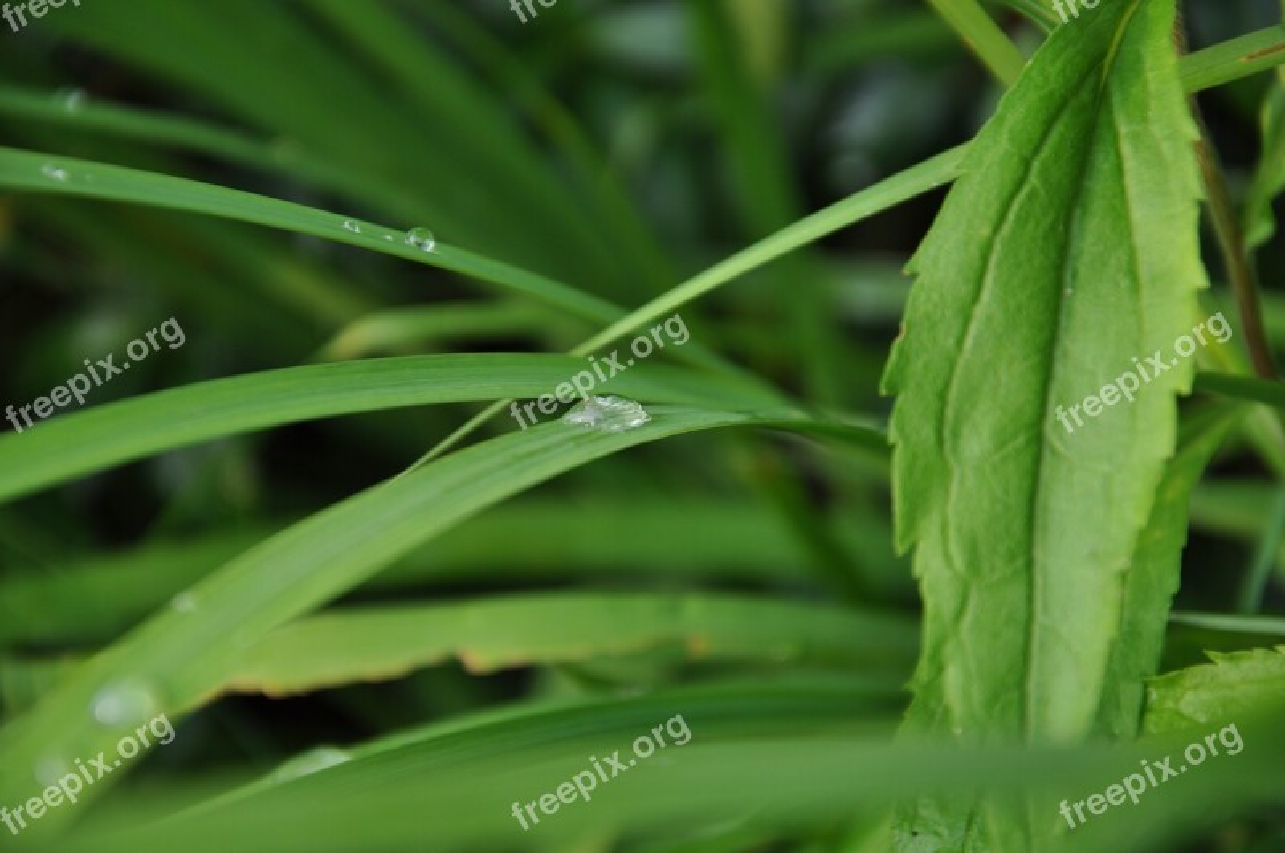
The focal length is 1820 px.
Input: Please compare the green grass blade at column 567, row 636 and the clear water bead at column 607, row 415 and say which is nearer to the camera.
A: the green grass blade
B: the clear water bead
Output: B: the clear water bead
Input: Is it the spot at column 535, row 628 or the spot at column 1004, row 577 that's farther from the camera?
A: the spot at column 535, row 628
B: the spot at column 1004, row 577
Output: A: the spot at column 535, row 628
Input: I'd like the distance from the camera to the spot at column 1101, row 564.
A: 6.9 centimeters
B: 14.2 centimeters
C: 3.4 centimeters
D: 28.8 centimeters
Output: B: 14.2 centimeters
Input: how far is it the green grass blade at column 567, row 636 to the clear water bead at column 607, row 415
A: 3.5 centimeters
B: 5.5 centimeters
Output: B: 5.5 centimeters
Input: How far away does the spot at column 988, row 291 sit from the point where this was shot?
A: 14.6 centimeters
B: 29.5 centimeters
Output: A: 14.6 centimeters
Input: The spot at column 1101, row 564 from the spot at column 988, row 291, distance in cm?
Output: 2.3 centimeters
